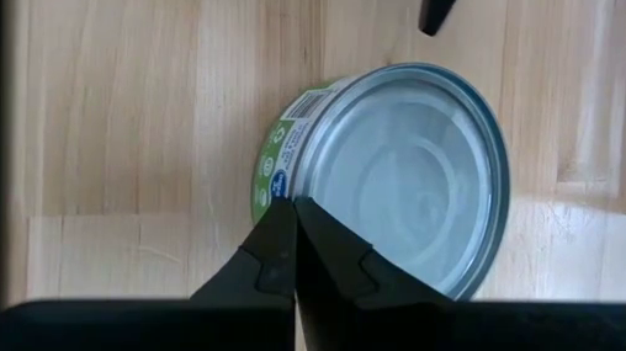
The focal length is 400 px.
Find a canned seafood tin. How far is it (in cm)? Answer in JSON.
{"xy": [383, 145], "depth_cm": 12.4}
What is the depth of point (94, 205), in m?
0.118
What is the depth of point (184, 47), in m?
0.124
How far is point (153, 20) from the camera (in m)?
0.121
